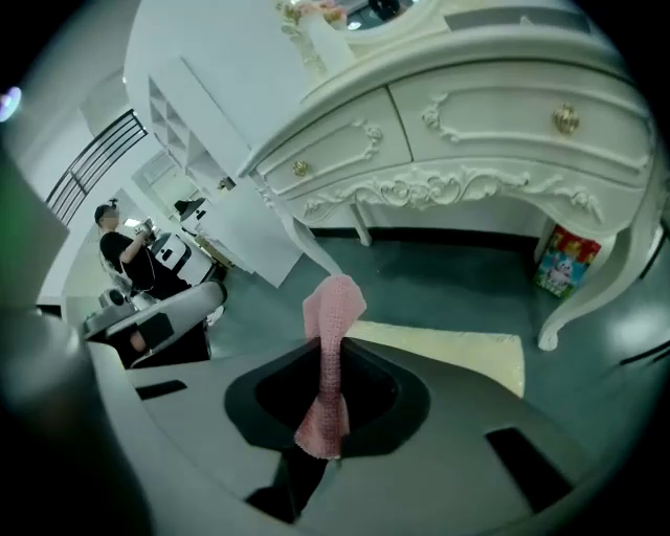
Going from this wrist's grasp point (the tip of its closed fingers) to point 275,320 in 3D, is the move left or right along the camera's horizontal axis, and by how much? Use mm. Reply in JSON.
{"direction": "left", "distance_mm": 391}

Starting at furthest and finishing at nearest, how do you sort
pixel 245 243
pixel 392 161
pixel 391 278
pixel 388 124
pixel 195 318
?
pixel 245 243
pixel 391 278
pixel 392 161
pixel 388 124
pixel 195 318

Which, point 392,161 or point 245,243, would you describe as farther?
point 245,243

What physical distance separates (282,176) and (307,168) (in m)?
0.082

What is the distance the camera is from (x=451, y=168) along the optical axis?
0.571 ft

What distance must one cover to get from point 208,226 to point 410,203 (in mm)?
1069

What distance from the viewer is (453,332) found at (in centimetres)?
20.1

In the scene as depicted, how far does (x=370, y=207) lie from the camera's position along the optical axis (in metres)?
0.862

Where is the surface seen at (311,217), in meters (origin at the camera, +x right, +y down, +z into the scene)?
(-0.058, -0.125, 0.425)

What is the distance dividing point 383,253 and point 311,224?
0.602 metres

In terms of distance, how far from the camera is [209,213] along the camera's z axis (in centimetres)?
80.9

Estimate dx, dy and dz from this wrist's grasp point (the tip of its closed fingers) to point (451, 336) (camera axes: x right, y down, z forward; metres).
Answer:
(0.189, 0.061, 0.088)

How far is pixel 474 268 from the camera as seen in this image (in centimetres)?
58.8

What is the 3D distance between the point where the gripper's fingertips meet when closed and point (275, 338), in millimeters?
1010

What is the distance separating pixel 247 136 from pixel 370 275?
46.31 inches

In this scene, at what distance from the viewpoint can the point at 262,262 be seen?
1.116 meters

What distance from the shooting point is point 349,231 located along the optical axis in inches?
44.13

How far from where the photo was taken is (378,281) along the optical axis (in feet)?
2.729

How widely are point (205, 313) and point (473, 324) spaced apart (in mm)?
777

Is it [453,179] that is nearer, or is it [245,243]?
[453,179]

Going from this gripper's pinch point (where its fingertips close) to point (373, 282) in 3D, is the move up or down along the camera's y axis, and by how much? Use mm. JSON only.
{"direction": "down", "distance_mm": 56}

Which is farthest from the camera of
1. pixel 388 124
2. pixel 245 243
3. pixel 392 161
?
pixel 245 243

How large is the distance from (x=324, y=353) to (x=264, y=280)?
4.935ft

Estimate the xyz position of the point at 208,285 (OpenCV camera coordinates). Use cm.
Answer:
(-10.5, 2.0, 11.3)

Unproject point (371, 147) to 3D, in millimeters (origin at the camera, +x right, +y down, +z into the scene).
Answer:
(61, -183, 215)

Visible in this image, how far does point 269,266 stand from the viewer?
1162mm

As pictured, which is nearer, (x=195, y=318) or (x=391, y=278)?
(x=195, y=318)
